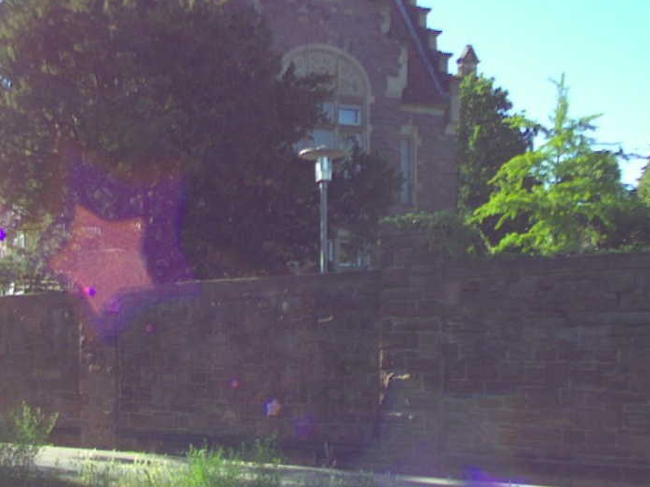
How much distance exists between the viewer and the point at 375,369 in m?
10.9

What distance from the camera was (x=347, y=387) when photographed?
1105 centimetres

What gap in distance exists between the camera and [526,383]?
33.1 feet

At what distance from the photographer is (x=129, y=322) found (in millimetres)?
12883

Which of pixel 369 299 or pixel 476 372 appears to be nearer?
pixel 476 372

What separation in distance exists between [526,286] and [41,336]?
726cm

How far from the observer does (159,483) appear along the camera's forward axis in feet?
29.0

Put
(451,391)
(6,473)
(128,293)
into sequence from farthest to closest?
(128,293), (451,391), (6,473)

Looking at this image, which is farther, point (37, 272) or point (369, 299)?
point (37, 272)

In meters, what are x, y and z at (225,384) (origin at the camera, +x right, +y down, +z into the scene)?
(-1.29, 1.75, 11.95)

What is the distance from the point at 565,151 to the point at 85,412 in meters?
37.9

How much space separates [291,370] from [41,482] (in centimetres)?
335

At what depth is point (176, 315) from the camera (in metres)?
12.4

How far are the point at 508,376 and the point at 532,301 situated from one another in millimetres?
800

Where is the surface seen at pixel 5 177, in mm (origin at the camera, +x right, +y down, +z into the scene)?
(-6332, -1310, 18116)

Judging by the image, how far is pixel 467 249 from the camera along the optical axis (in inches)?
442

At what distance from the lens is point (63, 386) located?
527 inches

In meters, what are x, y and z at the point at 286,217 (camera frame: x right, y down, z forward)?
(-0.87, -0.53, 20.45)

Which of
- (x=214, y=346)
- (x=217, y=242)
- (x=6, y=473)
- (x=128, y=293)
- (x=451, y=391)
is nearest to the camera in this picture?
(x=6, y=473)

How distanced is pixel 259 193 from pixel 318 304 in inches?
414

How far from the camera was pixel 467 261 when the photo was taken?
11.0 m

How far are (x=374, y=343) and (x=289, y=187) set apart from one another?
777 centimetres

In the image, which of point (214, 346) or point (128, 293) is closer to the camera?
point (214, 346)
